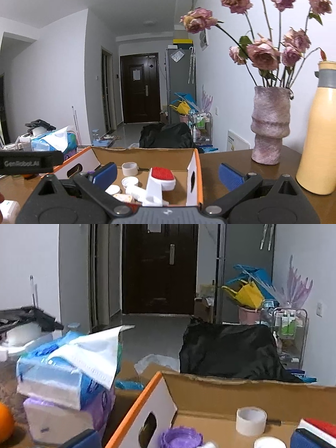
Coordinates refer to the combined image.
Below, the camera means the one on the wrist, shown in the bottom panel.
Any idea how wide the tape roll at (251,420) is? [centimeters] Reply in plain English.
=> To grasp the tape roll at (251,420), the gripper must open about 4.4 cm.
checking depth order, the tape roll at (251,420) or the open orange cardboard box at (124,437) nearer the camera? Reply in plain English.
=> Of the two, the tape roll at (251,420) and the open orange cardboard box at (124,437), the one nearest the camera is the open orange cardboard box.
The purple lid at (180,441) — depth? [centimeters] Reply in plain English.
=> The purple lid at (180,441) is at a depth of 37.0 cm.
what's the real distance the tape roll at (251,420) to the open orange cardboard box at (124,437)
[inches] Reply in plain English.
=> A string stretched from the tape roll at (251,420) to the open orange cardboard box at (124,437) would measure 8.5 in.
